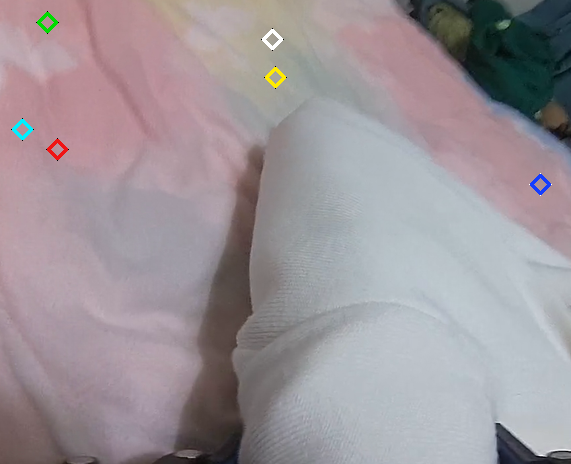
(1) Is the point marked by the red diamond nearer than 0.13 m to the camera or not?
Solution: no
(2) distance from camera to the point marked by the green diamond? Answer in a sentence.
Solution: Seen from the camera, the point marked by the green diamond lies at a depth of 0.21 m.
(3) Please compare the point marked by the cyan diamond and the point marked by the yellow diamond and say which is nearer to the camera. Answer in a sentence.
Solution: From the camera's viewpoint, the closer of the point marked by the cyan diamond and the point marked by the yellow diamond is the point marked by the cyan diamond.
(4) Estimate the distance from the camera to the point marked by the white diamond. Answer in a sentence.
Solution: Relative to the camera, the point marked by the white diamond sits at a depth of 0.35 m.
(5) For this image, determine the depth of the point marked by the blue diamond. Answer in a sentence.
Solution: From the viewpoint of this photo, the point marked by the blue diamond is 0.55 m away.
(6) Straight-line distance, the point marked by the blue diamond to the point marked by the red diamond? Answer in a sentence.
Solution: Taking depth into account, the point marked by the blue diamond and the point marked by the red diamond are 0.55 m apart.
